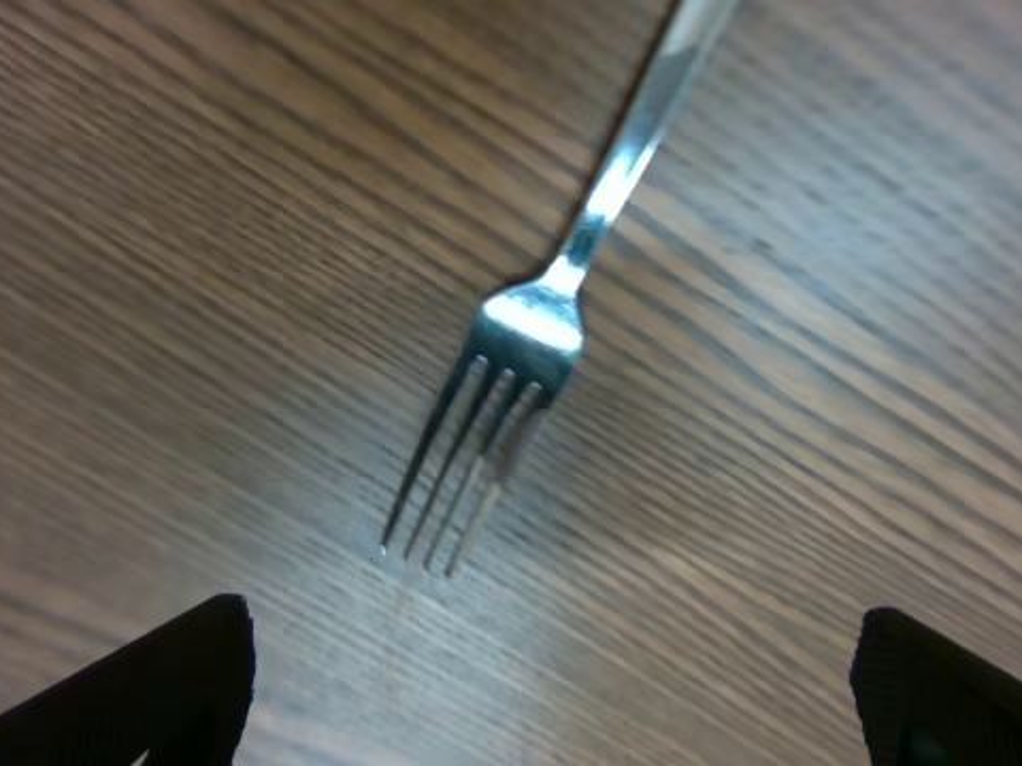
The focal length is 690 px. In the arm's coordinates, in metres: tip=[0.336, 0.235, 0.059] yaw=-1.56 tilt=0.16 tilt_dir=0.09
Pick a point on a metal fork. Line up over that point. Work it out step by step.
Metal fork: at (524, 341)
Spot straight below the gripper: (557, 446)
Error right in the picture ≈ -0.008 m
Error up in the picture ≈ 0.025 m
Picture right, in the arm's axes = (cos(yaw), sin(yaw)) = (cos(-1.56), sin(-1.56)) = (0.011, -1.000)
Picture up, in the arm's axes = (-sin(yaw), cos(yaw)) = (1.000, 0.011)
Move = error right × picture right + error up × picture up = -0.008 × (0.011, -1.000) + 0.025 × (1.000, 0.011) = (0.025, 0.008) m
Goal = tip + move = (0.336, 0.235) + (0.025, 0.008) = (0.361, 0.243) m
Length of the move = √(0.025² + 0.008²) = 0.026 m
Lined up already (within 0.02 m)? 0.026 ≥ 0.02, so no
